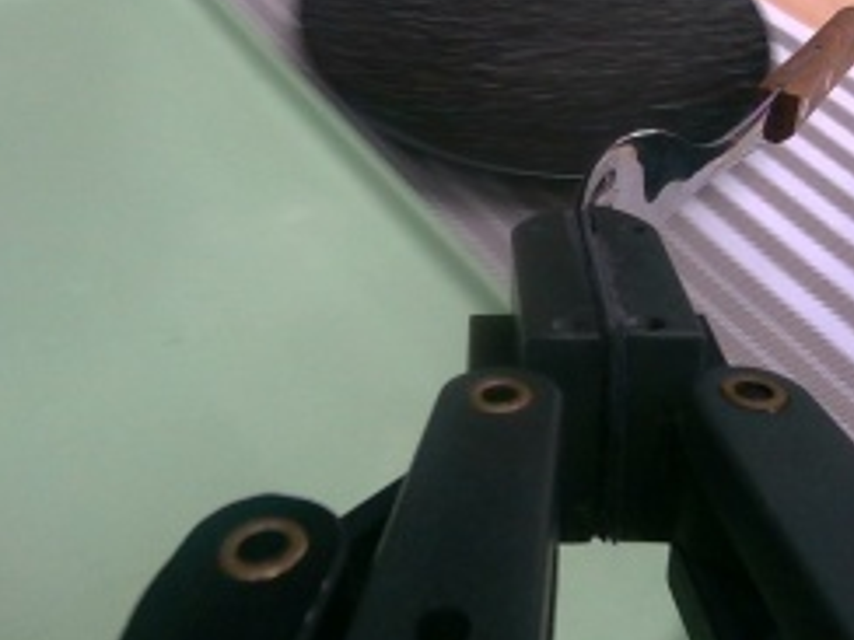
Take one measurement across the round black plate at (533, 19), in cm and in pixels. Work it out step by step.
Physical size ≈ 20.1 cm
Edges: (295, 8), (768, 55)
Apparent size = sqrt((768 - 295)^2 + (55 - 8)^2) = 475 px
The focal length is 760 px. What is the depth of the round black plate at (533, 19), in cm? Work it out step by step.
Distance = focal length * physical size / apparent size = 760 * 20.1 / 475 = 32.2 cm
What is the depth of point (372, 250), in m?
0.262
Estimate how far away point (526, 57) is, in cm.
32.2
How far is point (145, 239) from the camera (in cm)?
25.7
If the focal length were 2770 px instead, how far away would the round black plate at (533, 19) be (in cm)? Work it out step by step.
Distance = focal length * physical size / apparent size = 2770 * 20.1 / 475 = 117.2 cm
